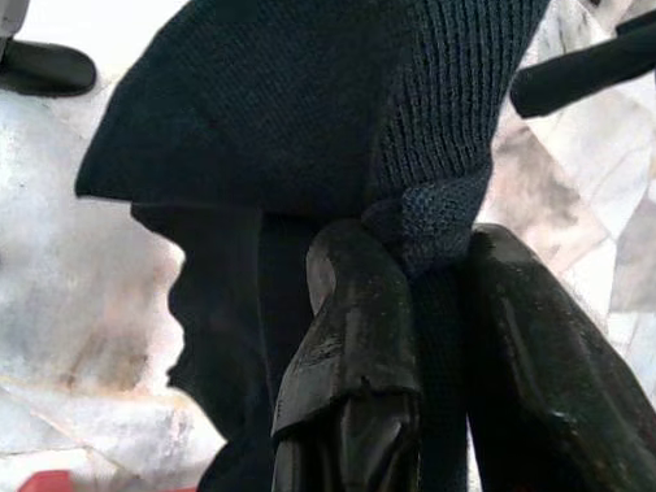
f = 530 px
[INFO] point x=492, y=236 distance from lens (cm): 8.0
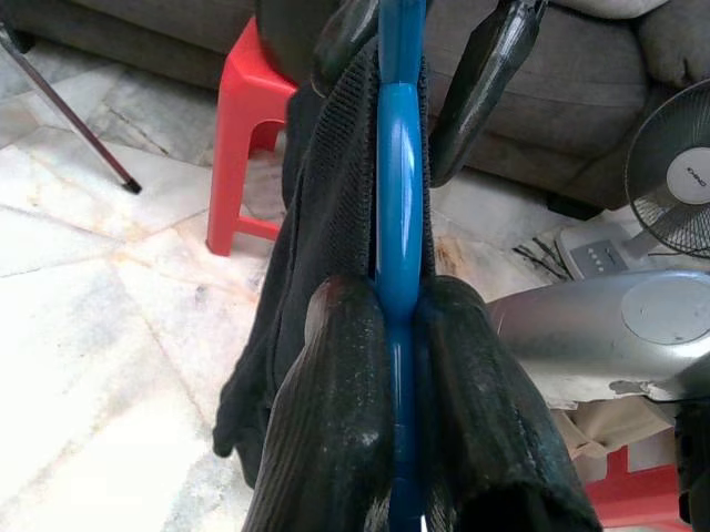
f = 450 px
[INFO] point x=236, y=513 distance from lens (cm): 72.0
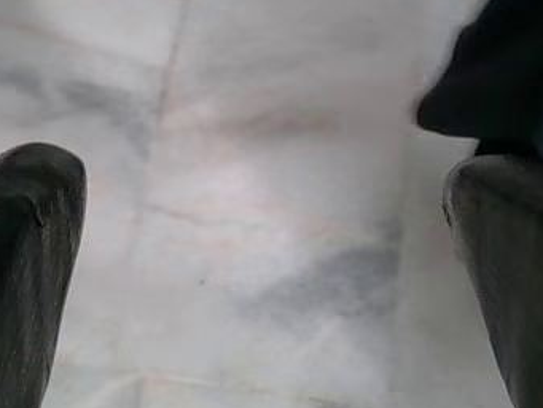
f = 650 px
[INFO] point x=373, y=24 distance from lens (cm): 85.4
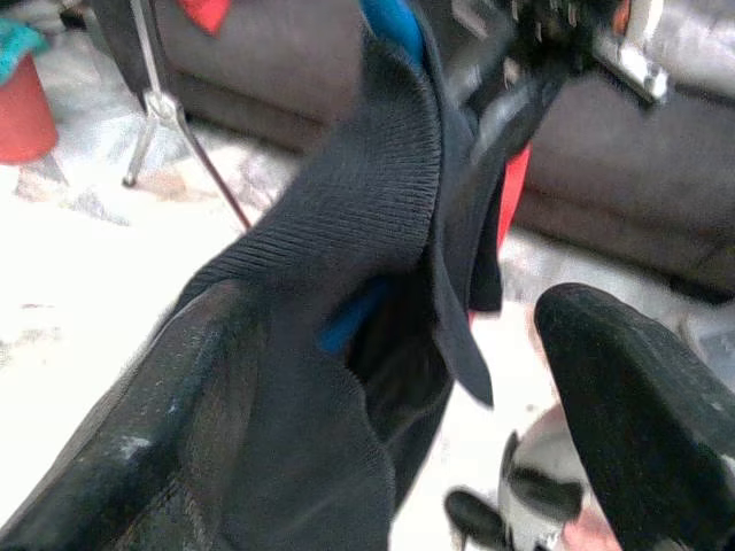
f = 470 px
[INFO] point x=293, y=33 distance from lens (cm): 91.3
